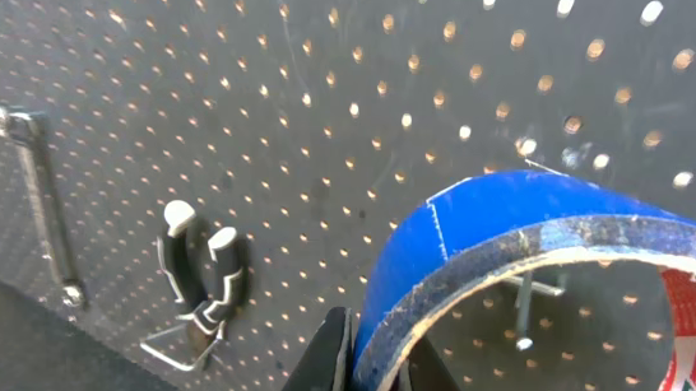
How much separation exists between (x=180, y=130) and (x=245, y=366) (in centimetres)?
18.1

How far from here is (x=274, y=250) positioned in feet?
0.841

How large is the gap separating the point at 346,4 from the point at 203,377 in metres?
0.317

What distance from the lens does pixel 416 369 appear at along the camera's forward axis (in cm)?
7.0

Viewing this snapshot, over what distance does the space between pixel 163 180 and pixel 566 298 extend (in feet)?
0.815

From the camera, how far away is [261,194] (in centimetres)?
24.5

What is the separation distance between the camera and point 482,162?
17.7cm

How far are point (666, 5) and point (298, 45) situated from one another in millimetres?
147

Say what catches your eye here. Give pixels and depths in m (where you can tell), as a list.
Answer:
- roll (538, 270)
- small metal peg (523, 310): 0.191 m

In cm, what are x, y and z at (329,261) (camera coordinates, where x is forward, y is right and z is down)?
(23.8, -1.0, 3.7)

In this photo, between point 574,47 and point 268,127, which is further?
point 268,127

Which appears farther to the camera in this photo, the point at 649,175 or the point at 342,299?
the point at 342,299

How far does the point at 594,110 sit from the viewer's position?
150 millimetres

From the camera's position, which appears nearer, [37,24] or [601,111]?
[601,111]

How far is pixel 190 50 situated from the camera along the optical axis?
0.235 m

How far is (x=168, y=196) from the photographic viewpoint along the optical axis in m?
0.288

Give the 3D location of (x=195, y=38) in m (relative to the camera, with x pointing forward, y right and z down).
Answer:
(0.230, -0.083, -0.086)

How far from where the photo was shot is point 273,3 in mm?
200
